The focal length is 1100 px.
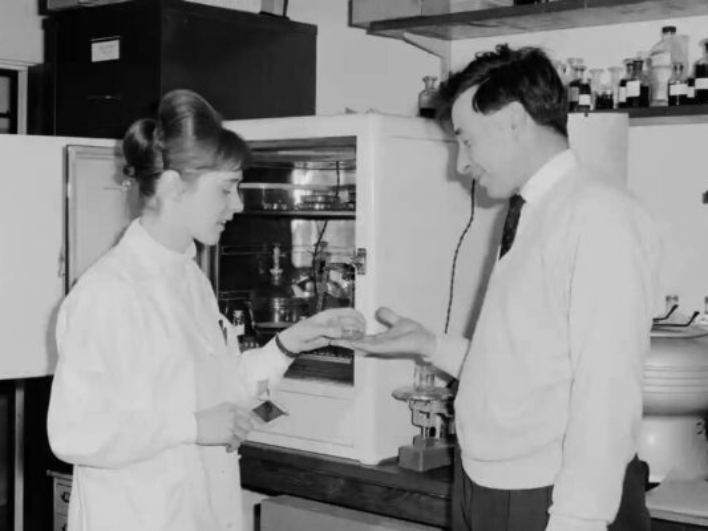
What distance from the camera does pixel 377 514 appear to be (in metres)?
2.39

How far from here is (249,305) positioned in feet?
9.20

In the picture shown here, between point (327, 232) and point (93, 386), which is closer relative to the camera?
point (93, 386)

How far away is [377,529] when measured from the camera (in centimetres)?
230

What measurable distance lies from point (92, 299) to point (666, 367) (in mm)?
1102

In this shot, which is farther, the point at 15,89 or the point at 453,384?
the point at 15,89

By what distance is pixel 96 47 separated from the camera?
119 inches

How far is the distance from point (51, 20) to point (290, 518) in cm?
168

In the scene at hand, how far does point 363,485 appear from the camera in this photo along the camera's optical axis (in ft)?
7.72

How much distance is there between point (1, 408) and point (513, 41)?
3010mm

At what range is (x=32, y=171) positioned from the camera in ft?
8.87

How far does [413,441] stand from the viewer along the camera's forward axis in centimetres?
239

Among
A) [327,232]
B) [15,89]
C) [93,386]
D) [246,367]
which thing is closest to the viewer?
[93,386]

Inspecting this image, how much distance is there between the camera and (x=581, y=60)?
269 cm

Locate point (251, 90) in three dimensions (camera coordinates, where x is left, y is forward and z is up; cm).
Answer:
(29, 309, 49)

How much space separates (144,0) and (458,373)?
144 cm

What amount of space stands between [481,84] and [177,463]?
2.59 ft

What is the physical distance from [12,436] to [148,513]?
9.96 ft

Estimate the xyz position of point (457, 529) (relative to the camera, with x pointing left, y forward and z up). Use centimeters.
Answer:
(-18, 188, -45)

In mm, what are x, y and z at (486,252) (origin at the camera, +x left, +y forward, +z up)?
(-309, 2566, 29)

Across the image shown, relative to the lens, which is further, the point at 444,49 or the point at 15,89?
the point at 15,89

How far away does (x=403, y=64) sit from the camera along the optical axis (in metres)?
3.29

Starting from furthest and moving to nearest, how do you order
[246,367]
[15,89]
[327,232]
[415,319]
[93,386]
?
1. [15,89]
2. [327,232]
3. [415,319]
4. [246,367]
5. [93,386]
